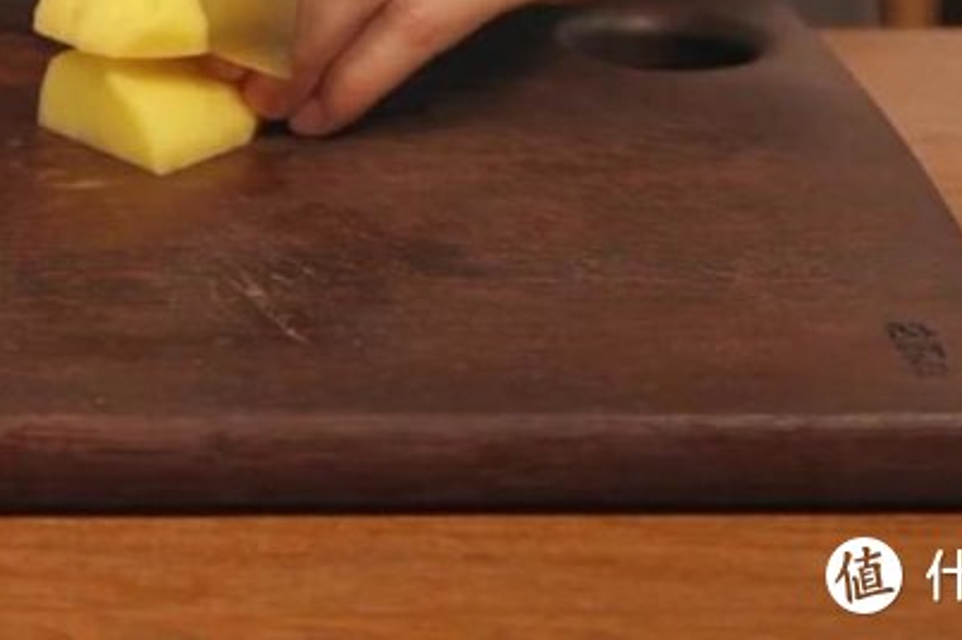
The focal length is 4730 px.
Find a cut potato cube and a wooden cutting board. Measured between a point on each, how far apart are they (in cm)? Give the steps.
Cut potato cube: at (144, 108), depth ≈ 116.0 cm
Wooden cutting board: at (153, 306), depth ≈ 108.1 cm
Gap in the image plane ≈ 4.2 cm
Depth gap = 116.0 − 108.1 = 7.9 cm
Total distance = √(gap in the image plane² + depth gap²) = √(4.2² + 7.9²) = 8.9 cm
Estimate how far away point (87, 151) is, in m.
1.178
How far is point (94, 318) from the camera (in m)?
1.074
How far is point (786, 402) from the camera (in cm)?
103.3
